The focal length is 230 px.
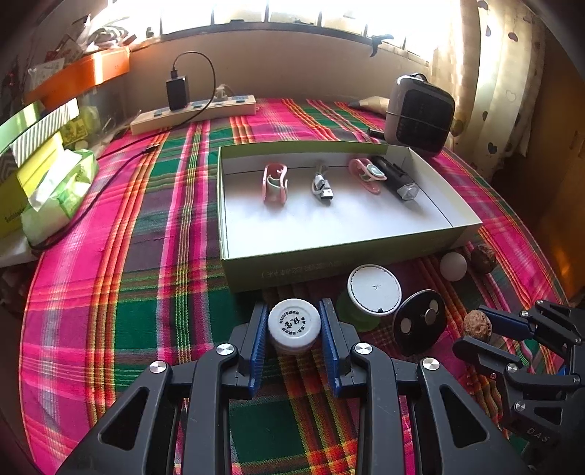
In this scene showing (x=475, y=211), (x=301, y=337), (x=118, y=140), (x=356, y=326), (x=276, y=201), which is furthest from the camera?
(x=118, y=140)

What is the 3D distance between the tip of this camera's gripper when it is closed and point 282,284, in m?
0.02

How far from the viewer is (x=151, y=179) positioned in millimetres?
219

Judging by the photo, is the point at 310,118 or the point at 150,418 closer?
the point at 150,418

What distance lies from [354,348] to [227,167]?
209 mm

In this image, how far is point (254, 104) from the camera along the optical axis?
355mm

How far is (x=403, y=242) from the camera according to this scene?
0.474 ft

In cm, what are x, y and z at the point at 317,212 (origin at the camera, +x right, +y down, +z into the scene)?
(2.3, -3.2, 19.9)

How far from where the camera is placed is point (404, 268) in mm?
170

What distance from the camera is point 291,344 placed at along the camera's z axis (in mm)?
101

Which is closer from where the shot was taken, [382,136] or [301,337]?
[301,337]

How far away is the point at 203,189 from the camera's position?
0.21 meters

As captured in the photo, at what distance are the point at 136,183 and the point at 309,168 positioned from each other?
0.21 m

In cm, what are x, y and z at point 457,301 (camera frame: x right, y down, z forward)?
(14.2, 4.5, 15.2)

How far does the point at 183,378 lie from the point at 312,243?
133 millimetres

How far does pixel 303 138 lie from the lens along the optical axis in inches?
11.99

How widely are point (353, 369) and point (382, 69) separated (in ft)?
2.45

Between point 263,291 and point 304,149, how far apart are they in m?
0.16

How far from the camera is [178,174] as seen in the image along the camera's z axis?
22.7 centimetres

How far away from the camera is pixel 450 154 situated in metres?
0.39

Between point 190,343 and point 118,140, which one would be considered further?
point 118,140

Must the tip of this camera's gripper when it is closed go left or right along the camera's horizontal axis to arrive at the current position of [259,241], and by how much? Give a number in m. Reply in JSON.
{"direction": "left", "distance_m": 0.025}

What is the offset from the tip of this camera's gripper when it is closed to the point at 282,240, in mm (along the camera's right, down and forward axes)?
(-7, -41, 44)

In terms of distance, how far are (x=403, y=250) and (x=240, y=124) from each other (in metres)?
0.32

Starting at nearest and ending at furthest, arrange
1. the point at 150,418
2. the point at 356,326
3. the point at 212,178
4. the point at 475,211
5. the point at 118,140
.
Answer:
the point at 150,418, the point at 356,326, the point at 212,178, the point at 475,211, the point at 118,140

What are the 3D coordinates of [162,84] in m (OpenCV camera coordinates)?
(-0.334, -0.426, 0.393)

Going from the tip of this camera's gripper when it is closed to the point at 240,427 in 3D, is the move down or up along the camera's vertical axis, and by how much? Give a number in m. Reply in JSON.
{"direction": "down", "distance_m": 0.063}
